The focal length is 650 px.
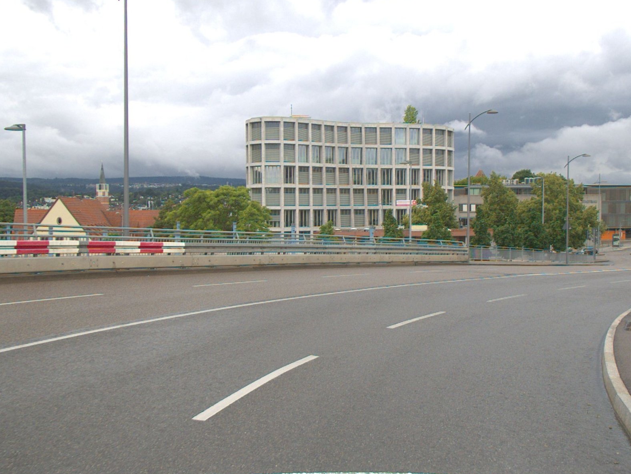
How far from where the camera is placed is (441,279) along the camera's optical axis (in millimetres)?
21722

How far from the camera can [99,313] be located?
10.7m

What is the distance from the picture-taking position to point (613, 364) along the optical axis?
24.9 ft

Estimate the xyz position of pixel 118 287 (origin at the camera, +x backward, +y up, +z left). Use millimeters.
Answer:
(-15253, -1124, 4628)

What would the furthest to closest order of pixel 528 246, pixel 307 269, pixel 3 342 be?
pixel 528 246
pixel 307 269
pixel 3 342

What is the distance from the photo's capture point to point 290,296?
14620 mm

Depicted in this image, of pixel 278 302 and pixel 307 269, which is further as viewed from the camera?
pixel 307 269

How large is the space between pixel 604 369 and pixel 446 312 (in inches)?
211

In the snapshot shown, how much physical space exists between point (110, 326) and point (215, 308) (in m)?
2.94

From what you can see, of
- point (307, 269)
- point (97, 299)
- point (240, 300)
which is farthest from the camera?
point (307, 269)

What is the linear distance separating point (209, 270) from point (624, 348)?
14.5 metres

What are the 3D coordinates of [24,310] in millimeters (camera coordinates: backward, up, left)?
(-10987, -1171, 4903)

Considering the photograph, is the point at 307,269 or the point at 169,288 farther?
the point at 307,269

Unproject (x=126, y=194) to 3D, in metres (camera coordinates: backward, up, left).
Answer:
(-19.38, 1.22, 5.64)

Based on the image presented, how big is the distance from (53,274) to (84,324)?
23.7 ft

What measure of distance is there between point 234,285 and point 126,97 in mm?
6645

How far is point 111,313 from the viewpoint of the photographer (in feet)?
35.7

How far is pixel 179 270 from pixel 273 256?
4.89 metres

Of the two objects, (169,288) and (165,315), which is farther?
(169,288)

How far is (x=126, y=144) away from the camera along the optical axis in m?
19.3

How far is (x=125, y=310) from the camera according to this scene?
36.9 ft

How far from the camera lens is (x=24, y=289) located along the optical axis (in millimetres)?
13960

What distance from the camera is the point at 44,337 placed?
28.1ft
